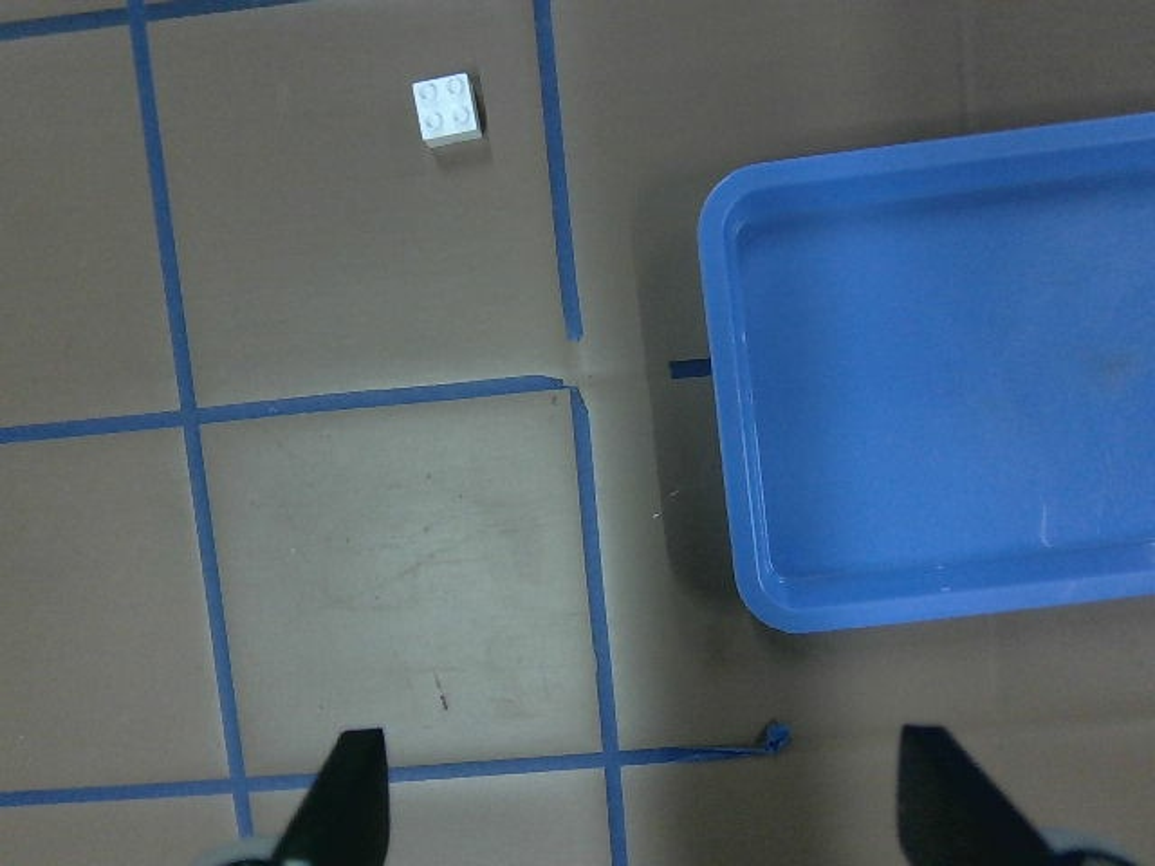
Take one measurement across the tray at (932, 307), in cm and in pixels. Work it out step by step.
Physical size ~ 26.8 cm
Edges: (922, 142), (974, 614)
Size in pixels = sqrt((974 - 922)**2 + (614 - 142)**2) = 475 px
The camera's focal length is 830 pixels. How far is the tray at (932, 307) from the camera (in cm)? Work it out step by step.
Distance = focal length * physical size / size in pixels = 830 * 26.8 / 475 = 46.8 cm
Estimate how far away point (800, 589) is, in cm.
50.3
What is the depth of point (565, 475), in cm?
51.5
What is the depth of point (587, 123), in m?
0.50
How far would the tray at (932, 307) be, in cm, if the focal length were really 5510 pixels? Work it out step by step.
Distance = focal length * physical size / size in pixels = 5510 * 26.8 / 475 = 310.9 cm
